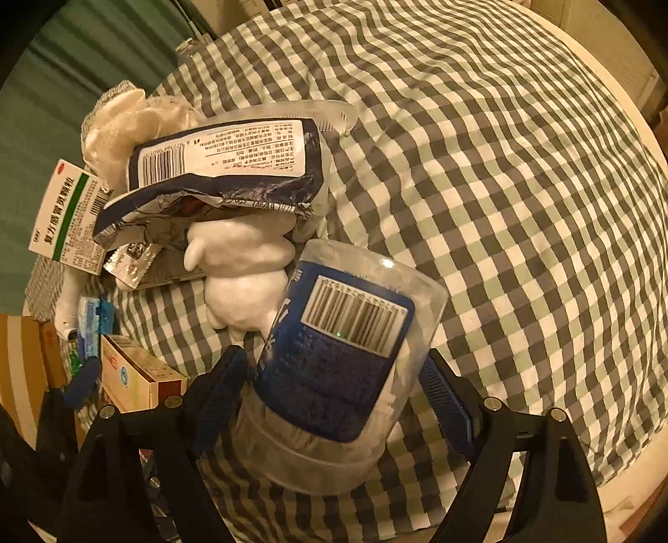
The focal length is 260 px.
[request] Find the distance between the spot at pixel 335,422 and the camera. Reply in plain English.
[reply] Roughly 2.6in.
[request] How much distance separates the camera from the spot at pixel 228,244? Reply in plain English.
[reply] The camera is 3.8in from the spot at pixel 228,244.
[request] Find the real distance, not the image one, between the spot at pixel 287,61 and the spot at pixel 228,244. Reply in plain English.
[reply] About 6.5in, straight-line.
